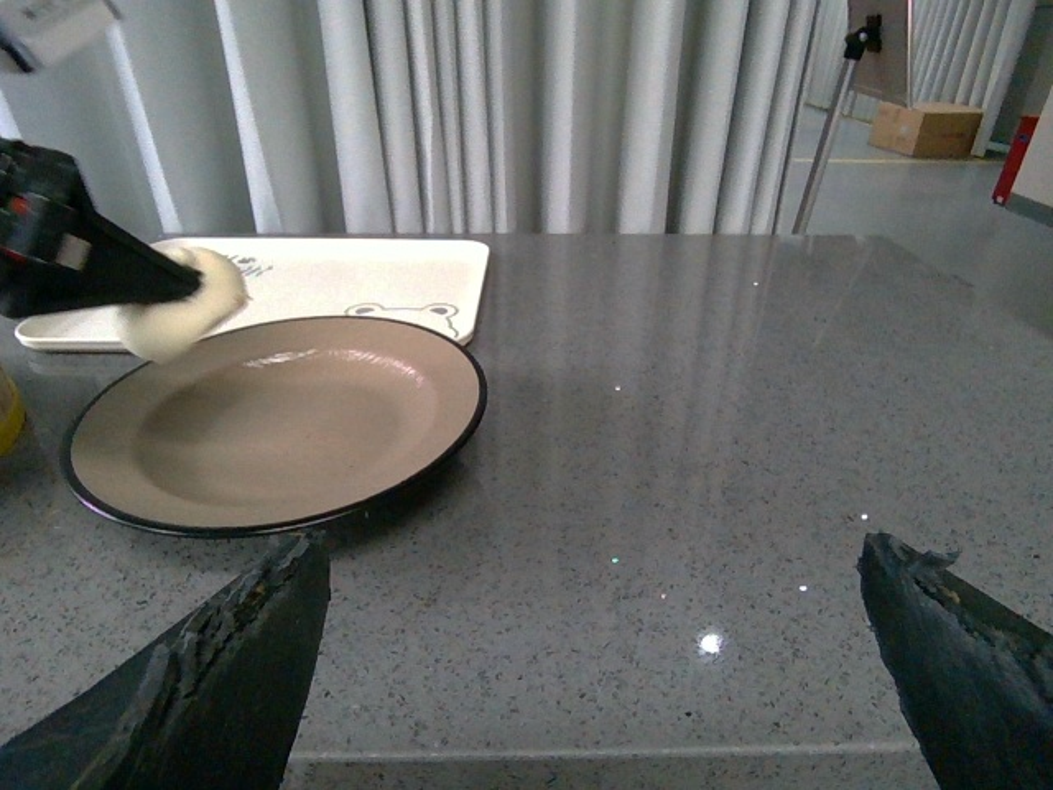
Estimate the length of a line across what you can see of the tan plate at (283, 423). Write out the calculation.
True size ≈ 21.4 cm
Opposite edges: (65, 465), (484, 389)
Size in pixels = √((484 − 65)² + (465 − 389)²) = 426 px
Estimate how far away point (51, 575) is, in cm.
31.4
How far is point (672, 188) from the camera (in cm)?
82.1
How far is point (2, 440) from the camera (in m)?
0.40
